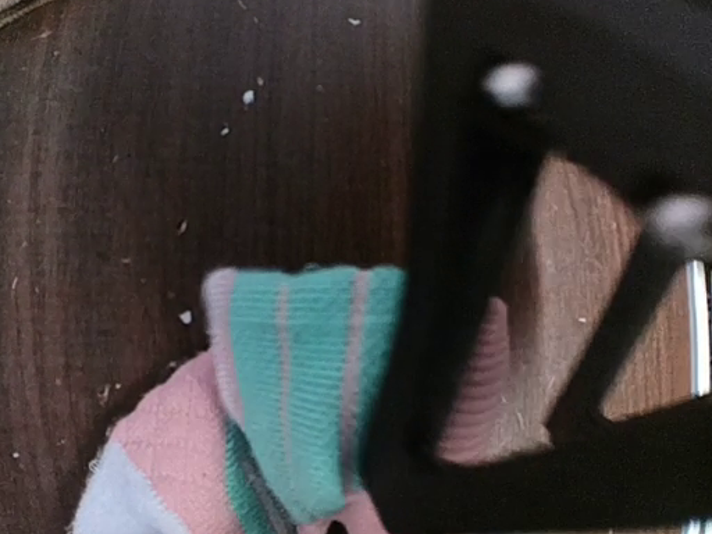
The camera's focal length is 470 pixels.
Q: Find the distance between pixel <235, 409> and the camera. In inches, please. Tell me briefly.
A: The estimated depth of pixel <235, 409> from the camera is 3.2 in.
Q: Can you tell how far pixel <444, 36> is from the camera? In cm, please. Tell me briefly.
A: Pixel <444, 36> is at a depth of 5.0 cm.
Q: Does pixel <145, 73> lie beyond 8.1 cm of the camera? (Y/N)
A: Y
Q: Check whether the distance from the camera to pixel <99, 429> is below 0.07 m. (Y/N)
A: N
